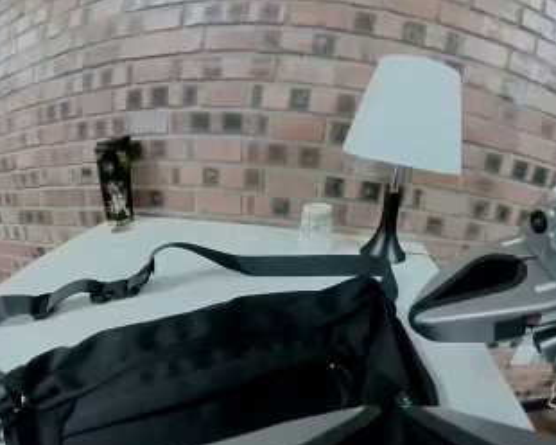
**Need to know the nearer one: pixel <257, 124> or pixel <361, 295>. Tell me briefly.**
Going with pixel <361, 295>.

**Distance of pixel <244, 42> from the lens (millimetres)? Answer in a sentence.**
The depth is 577 millimeters.

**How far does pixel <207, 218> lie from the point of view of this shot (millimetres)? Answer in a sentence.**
It's about 710 millimeters away.

